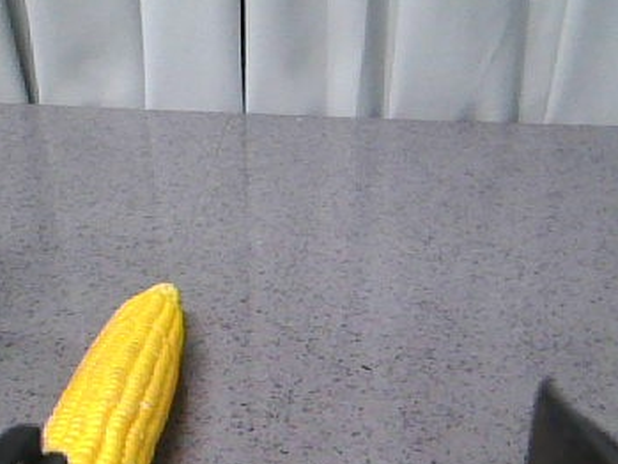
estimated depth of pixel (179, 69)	77.5 cm
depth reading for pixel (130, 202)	63.4 cm
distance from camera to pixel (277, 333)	49.7 cm
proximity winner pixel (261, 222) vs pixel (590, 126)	pixel (261, 222)
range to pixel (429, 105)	77.5 cm
